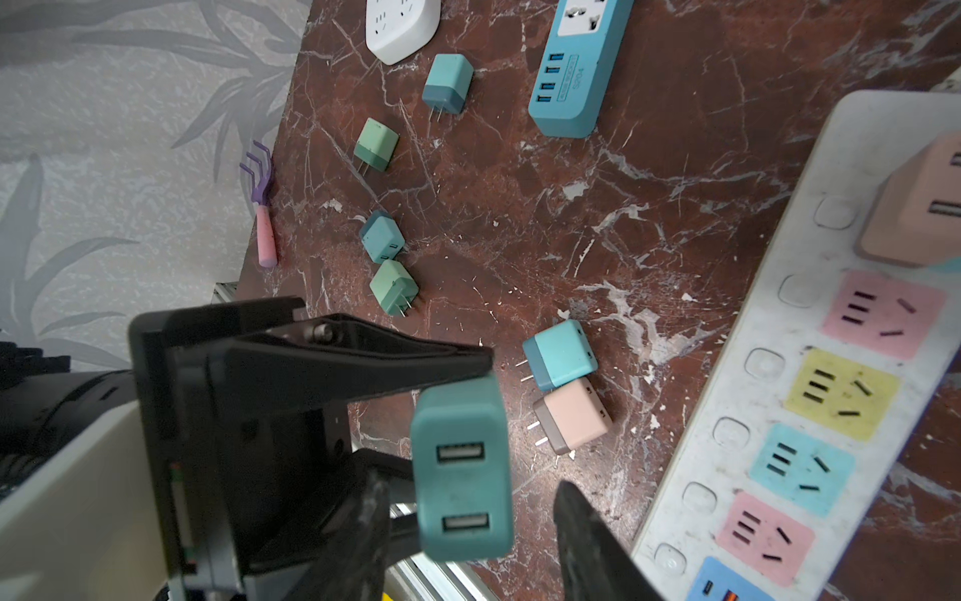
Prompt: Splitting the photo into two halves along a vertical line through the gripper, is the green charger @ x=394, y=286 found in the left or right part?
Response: left

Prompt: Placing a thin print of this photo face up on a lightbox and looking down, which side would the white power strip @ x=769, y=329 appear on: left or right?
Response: right

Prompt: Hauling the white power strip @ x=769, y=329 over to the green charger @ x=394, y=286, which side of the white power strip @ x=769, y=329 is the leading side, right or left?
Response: left

